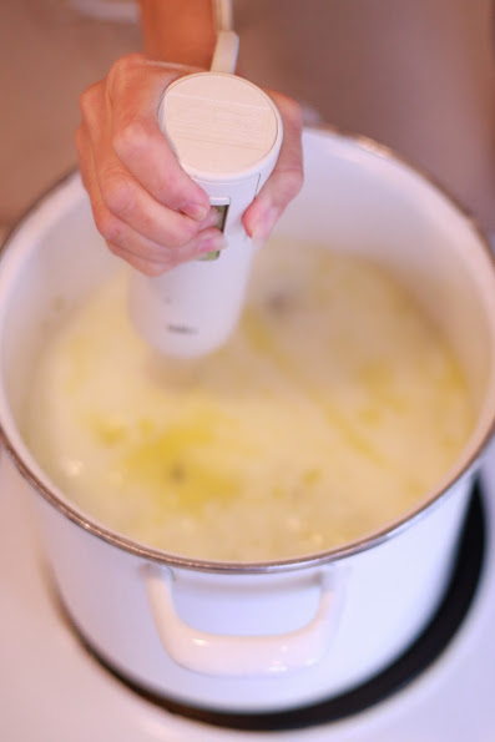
What's the distance to the white immersion blender body at [230, 180] from the camera position? Roughly is fine. 63 cm
